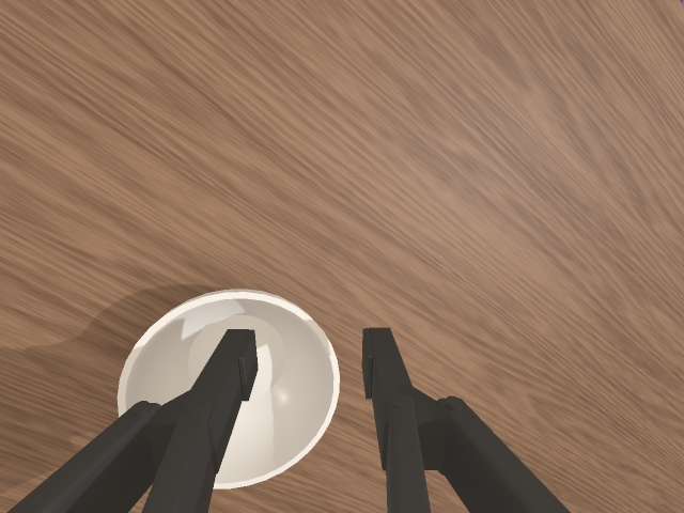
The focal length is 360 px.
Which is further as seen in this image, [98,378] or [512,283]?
[512,283]

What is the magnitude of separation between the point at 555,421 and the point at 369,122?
25.5 centimetres

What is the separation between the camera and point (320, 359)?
0.622 ft

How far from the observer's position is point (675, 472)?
1.044ft

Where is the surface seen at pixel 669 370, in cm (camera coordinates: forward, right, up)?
(29.3, 26.4, -9.2)

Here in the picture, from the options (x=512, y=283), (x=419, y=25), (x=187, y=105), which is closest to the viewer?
(x=187, y=105)

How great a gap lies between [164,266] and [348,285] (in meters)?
0.099

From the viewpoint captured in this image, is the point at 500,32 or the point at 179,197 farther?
the point at 500,32

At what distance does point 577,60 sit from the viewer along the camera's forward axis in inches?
8.78

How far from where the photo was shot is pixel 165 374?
0.182 m

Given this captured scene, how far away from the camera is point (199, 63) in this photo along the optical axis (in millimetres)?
173

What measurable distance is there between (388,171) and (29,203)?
0.576ft

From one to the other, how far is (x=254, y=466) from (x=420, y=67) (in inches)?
8.92

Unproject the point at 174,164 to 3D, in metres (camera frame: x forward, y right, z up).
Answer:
(0.178, -0.082, 0.045)

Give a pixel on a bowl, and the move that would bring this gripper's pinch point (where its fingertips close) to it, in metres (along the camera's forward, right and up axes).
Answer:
(280,385), offset (0.056, -0.022, -0.035)

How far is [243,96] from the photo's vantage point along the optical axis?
0.180 metres

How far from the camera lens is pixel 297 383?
202mm

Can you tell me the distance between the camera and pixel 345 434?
22.9 cm
